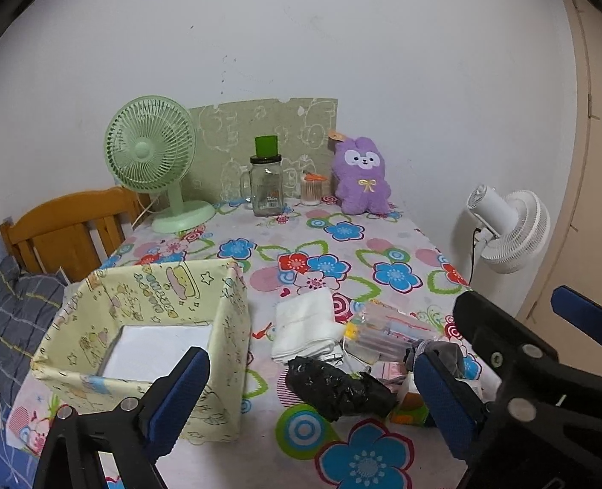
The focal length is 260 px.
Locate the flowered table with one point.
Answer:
[392,481]

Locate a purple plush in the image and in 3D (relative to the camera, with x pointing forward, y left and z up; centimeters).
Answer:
(362, 178), at (60.2, -14.5, 16.0)

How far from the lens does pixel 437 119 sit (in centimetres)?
64.9

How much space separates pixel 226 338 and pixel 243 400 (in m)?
0.085

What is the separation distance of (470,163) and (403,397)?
0.824 metres

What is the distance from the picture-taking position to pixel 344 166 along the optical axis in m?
0.622

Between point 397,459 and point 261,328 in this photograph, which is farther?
point 261,328

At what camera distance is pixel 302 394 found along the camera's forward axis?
0.691 feet

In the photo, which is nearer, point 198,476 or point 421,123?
point 198,476

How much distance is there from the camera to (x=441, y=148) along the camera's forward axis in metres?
0.691

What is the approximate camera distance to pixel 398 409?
0.585 feet

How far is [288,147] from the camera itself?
26.90 inches

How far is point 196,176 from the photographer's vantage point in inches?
27.50

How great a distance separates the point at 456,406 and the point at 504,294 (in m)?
1.364

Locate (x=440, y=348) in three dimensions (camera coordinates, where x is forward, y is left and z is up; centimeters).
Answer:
(19.0, -12.1, -8.7)

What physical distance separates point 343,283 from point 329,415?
8.37 inches

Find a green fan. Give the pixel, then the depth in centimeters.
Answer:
(153, 153), 44.2 centimeters

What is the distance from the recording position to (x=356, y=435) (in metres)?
0.181

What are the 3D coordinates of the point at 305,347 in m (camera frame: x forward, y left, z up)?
(0.244, -0.004, -0.101)

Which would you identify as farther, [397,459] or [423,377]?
[397,459]

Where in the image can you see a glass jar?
(267, 187)

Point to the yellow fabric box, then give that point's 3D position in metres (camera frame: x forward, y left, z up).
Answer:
(145, 319), at (0.279, 0.197, -0.088)
